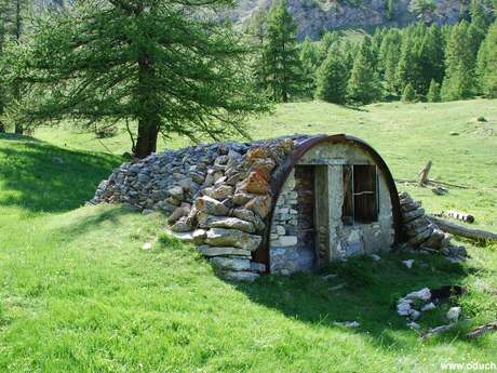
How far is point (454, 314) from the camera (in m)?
9.133
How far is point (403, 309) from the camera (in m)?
9.613
